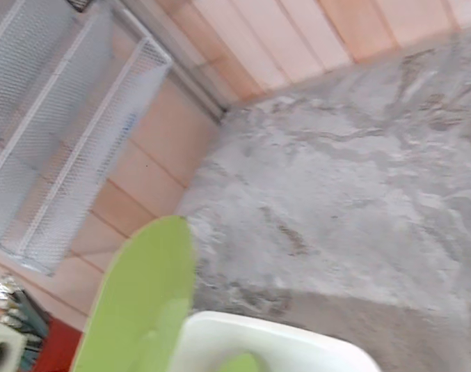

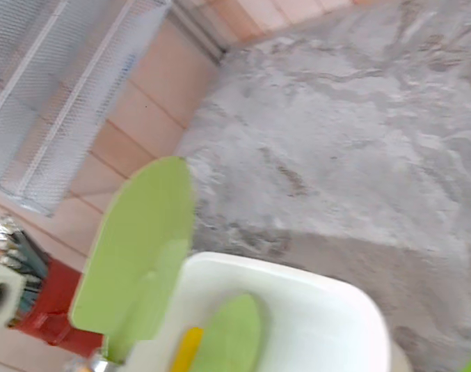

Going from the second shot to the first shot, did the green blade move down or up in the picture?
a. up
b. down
b
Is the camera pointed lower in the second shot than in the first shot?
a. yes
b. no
a
